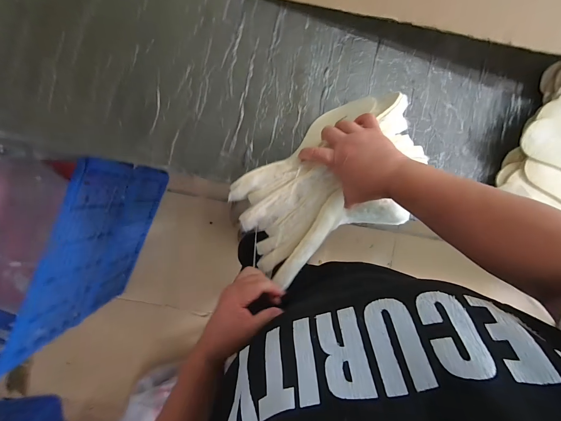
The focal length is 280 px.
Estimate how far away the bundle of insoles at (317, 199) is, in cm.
44.2
